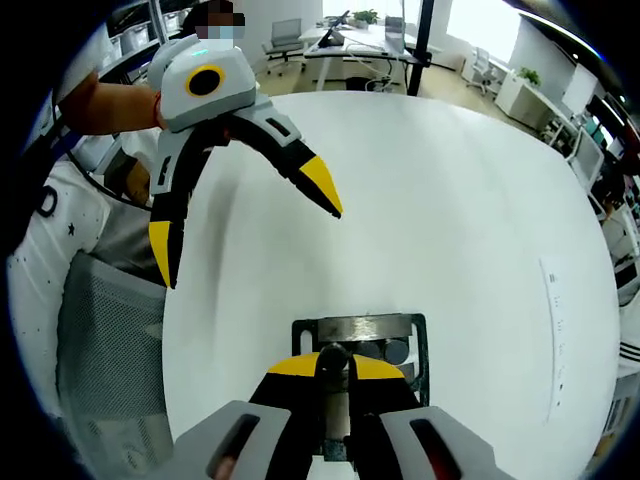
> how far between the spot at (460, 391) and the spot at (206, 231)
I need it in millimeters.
roughly 383 millimeters
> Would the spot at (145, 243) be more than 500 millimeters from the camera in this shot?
nope
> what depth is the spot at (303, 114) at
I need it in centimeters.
Around 36.9 centimeters.
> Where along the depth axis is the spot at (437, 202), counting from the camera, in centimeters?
Its depth is about 26.8 centimeters.
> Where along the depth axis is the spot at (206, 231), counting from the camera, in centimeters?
Approximately 26.2 centimeters.
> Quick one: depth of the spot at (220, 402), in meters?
0.173 meters.
